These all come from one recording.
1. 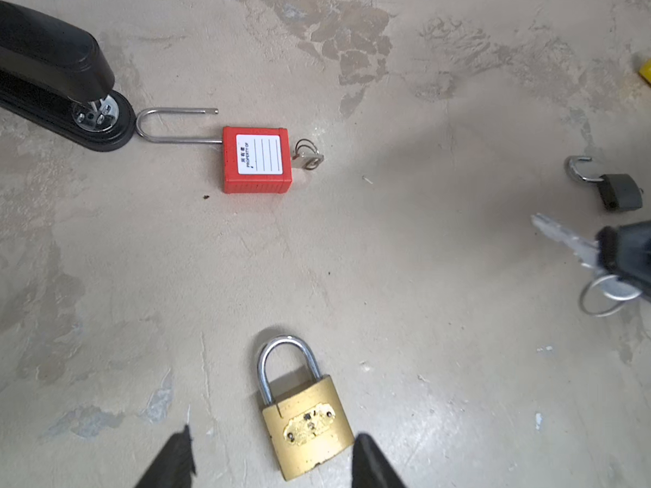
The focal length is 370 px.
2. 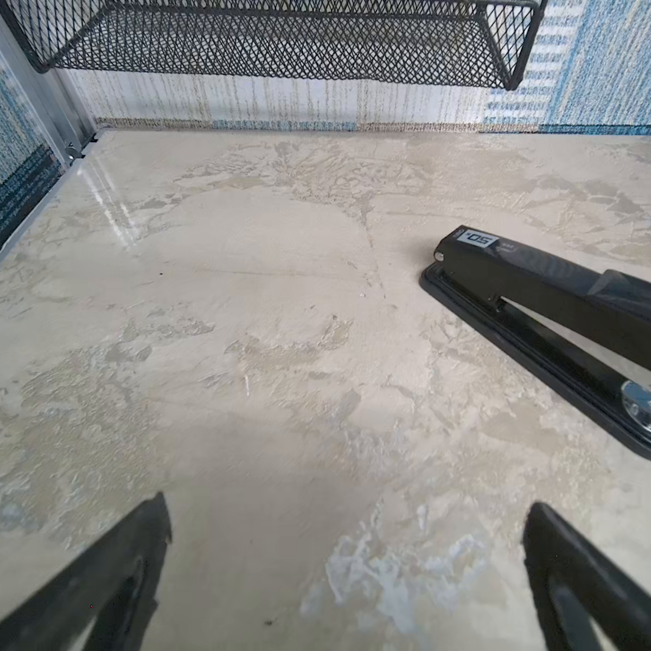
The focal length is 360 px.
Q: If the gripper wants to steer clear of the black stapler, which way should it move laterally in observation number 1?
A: Right.
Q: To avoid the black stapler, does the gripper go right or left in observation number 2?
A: Left.
